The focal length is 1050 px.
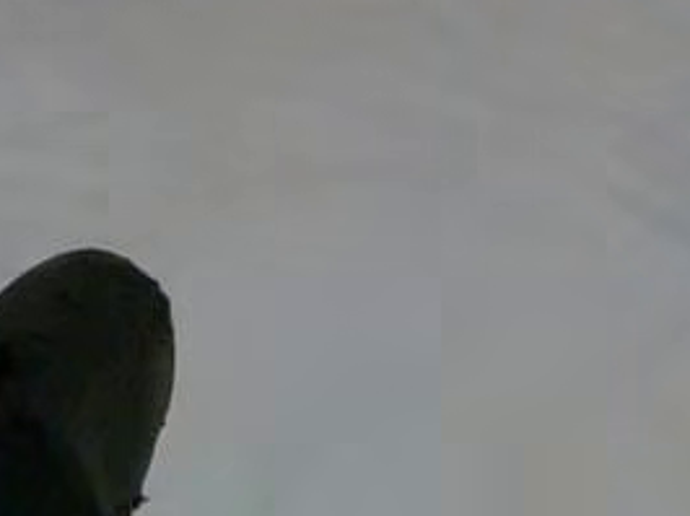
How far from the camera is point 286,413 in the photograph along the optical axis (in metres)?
0.32

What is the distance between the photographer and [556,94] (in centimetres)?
44.7

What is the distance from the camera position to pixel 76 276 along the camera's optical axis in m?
0.10

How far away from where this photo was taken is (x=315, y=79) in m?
0.48

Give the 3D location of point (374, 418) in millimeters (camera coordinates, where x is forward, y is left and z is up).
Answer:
(318, -9, -48)

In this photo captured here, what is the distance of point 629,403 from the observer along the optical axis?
31.0 cm

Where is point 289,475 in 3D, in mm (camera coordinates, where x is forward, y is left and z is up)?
(305, 16, -62)

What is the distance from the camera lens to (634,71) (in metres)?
0.46

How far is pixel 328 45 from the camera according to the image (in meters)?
0.50

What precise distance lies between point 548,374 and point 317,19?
266 millimetres

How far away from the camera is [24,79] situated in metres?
0.51

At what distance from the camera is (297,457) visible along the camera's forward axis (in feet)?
1.02

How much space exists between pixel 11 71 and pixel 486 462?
1.072 feet

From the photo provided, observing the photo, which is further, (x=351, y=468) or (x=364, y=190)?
(x=364, y=190)

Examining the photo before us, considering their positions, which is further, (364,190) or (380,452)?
(364,190)

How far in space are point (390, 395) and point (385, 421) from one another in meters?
0.01

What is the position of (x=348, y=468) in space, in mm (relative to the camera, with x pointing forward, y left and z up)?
(305, -1, -60)

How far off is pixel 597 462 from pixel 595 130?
0.561 ft

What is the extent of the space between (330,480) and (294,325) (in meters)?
0.07

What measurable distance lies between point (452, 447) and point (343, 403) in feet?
0.12

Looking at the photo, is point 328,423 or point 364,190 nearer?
point 328,423
